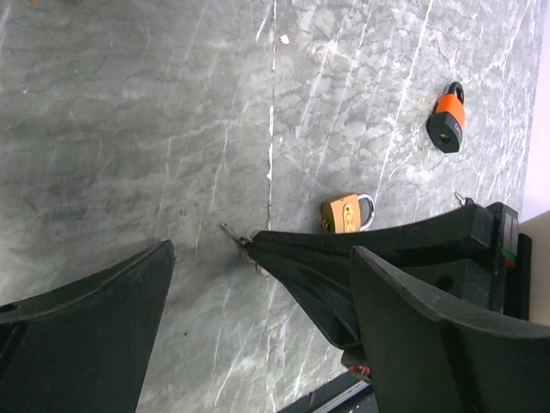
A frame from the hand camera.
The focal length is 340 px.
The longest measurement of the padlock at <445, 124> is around 0.06 metres.
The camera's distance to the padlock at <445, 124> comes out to 0.32 metres.
